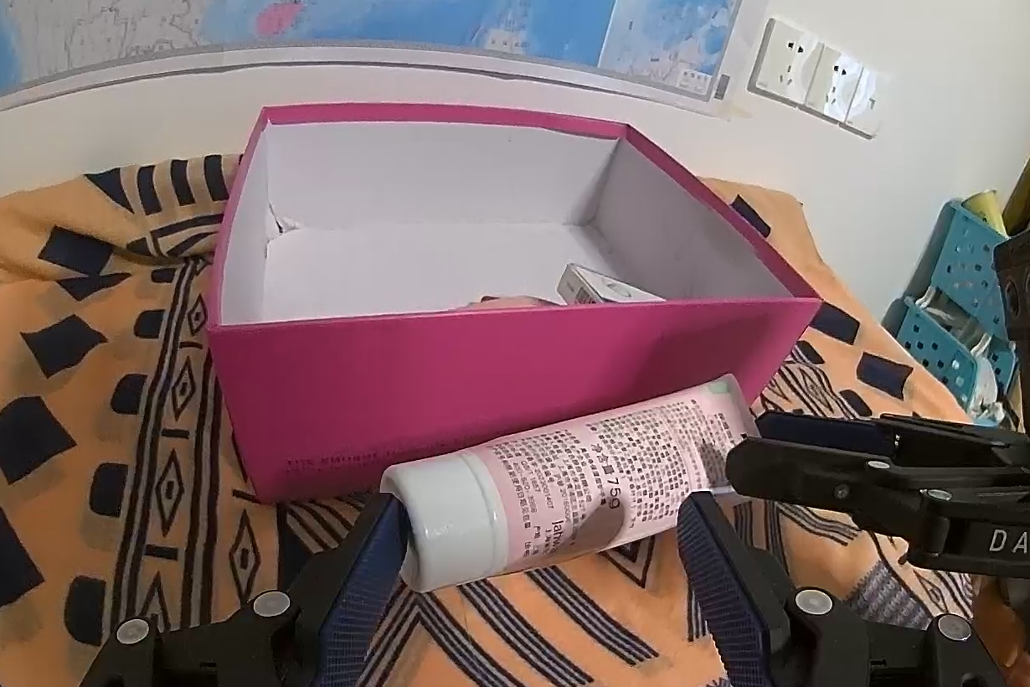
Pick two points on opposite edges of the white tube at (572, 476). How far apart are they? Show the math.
True size ≈ 3.7 cm
Edges: (559, 424), (593, 551)
Apparent size = √((593 − 559)² + (551 − 424)²) = 131 px
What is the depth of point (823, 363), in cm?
40.7
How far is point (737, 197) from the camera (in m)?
0.511
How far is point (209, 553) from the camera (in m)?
0.180
